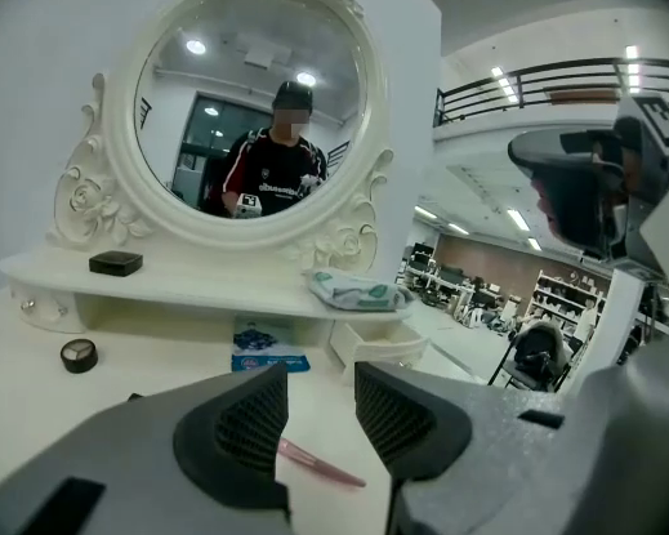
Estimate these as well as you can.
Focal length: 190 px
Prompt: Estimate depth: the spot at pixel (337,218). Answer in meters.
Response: About 0.384 meters

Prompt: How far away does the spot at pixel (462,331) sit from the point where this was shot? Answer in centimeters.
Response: About 323.8 centimeters

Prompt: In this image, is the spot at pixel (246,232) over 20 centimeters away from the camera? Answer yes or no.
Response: Yes

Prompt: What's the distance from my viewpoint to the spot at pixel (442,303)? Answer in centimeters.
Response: About 463.4 centimeters

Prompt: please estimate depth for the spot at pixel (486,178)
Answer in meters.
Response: About 2.625 meters

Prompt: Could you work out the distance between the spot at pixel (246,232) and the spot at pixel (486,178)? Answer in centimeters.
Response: About 380.0 centimeters

